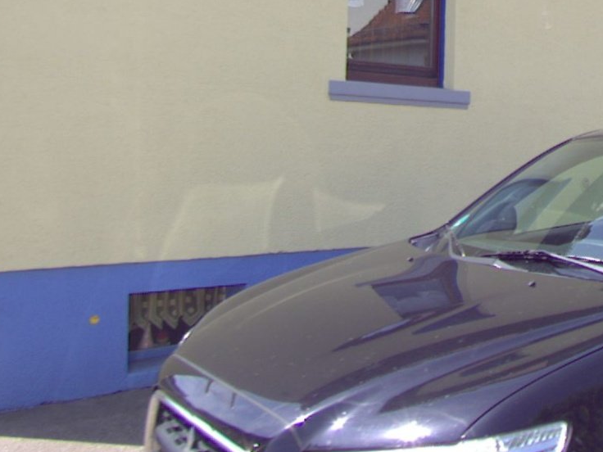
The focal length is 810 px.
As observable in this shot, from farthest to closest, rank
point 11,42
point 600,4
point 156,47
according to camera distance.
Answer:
point 600,4 → point 156,47 → point 11,42

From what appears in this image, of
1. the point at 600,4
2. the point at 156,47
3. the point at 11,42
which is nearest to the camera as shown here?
the point at 11,42

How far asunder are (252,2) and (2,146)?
1557mm

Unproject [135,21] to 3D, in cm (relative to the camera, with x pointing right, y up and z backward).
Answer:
(-89, 109, -469)

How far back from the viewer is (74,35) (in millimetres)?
4548

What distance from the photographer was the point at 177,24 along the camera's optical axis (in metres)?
4.81

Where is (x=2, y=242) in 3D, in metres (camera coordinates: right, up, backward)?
(-1.44, -0.06, -4.50)

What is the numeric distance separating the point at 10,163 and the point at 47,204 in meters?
0.27

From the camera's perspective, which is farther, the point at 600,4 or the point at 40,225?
the point at 600,4

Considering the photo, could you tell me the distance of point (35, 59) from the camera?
177 inches

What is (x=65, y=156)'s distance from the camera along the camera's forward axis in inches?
181

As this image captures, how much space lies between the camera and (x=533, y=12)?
607cm

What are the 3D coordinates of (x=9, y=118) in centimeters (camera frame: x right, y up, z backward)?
(-142, 54, -446)

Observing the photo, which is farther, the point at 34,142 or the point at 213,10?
the point at 213,10

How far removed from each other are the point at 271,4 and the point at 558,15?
253cm

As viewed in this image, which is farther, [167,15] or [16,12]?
[167,15]

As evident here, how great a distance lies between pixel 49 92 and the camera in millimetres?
4508

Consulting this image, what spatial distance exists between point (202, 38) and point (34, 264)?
1.47 m

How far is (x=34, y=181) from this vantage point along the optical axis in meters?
4.55

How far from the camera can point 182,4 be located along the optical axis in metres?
4.82

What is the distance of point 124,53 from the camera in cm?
468

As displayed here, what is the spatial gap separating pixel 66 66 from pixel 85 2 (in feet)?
1.14

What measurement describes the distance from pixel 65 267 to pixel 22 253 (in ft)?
0.73
